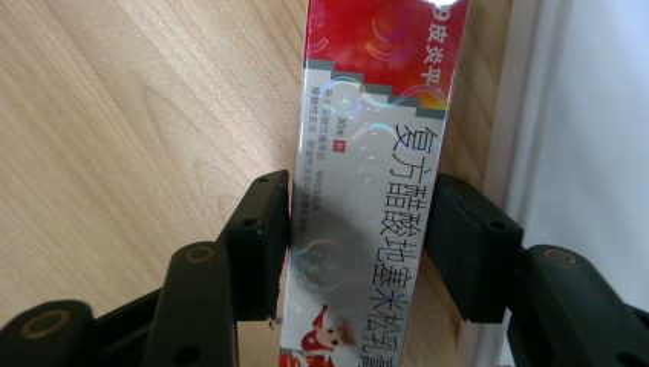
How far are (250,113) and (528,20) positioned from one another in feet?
0.31

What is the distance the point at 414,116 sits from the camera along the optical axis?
0.08 m

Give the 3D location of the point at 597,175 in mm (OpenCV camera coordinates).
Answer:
(94, -3, 113)

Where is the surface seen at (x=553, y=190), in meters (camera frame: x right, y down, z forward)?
(0.080, 0.003, 0.115)

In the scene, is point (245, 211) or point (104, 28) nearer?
point (245, 211)

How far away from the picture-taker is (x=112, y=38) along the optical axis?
0.364 feet

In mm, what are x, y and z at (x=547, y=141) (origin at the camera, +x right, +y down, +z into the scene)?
(75, -14, 111)

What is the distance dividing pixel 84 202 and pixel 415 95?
0.414 ft

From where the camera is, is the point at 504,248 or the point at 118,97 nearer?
the point at 504,248

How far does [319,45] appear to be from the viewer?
0.08 metres

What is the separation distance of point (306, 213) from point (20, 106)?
11.5 cm

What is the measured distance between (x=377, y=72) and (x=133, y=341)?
74mm

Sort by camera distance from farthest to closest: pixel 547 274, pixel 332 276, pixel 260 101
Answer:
pixel 260 101
pixel 332 276
pixel 547 274

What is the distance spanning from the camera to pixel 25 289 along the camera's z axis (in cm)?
13.8

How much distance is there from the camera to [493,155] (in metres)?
0.11

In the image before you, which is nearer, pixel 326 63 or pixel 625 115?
pixel 326 63

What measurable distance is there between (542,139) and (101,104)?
0.501ft

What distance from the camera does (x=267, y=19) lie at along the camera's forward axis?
0.349 feet

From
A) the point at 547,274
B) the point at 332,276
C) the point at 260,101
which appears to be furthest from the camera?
the point at 260,101

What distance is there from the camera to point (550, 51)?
104 millimetres

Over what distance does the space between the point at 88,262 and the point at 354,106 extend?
4.96 inches

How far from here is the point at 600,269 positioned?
4.80 inches

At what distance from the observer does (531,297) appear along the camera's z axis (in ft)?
0.21
